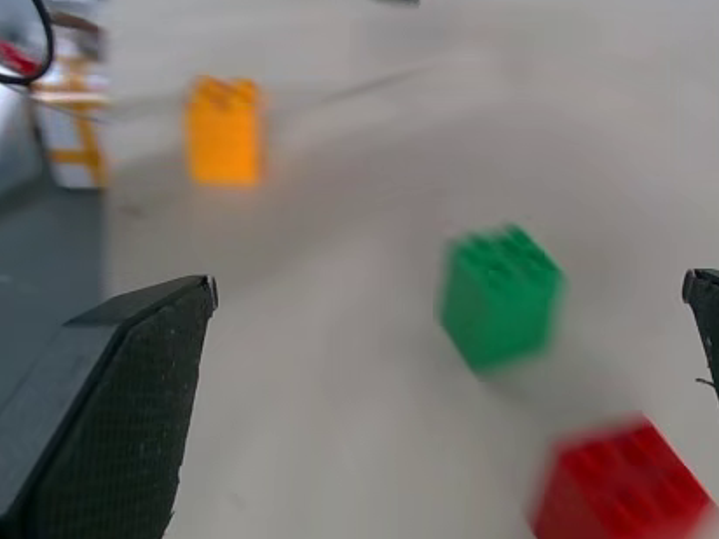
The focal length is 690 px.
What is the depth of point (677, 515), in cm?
16.7
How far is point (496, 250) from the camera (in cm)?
24.5
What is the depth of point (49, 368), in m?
0.07
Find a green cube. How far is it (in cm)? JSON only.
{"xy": [499, 299], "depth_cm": 23.0}
